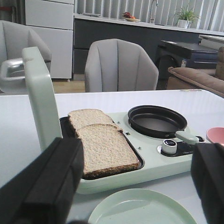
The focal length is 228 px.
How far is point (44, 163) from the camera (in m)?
0.088
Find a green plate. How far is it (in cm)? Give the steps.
Pixel: (139, 210)
Endpoints: (96, 206), (183, 206)
Apparent span = 183 − 96 = 87 px
Real span ≈ 15.6 cm
Distance = focal length × real span ÷ apparent span = 228 × 15.6 ÷ 87 = 40.9 cm
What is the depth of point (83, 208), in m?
0.410
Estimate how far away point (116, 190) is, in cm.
45.0
